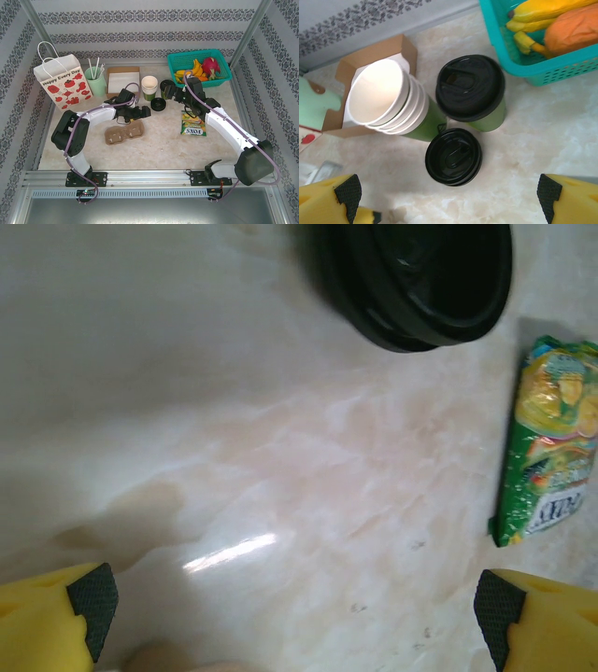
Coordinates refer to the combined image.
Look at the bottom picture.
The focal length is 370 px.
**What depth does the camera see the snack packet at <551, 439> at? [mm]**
246 mm

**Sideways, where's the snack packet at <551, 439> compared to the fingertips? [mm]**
173 mm right

